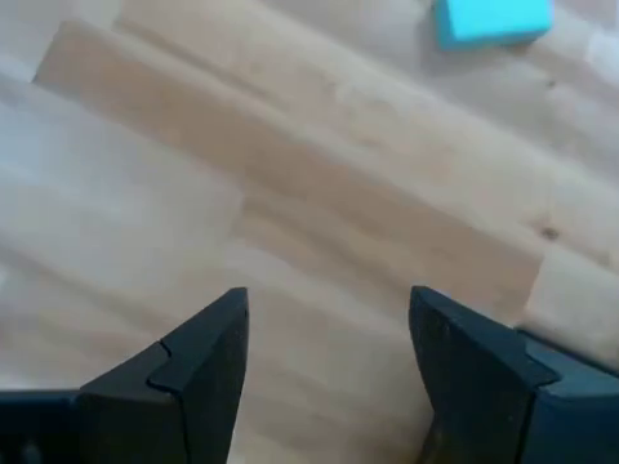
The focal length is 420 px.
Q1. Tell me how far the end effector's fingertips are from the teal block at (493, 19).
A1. ~20.5 centimetres.

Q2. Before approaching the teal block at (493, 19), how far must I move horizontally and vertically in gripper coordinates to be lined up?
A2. Right: 9.7 centimetres / up: 8.5 centimetres.

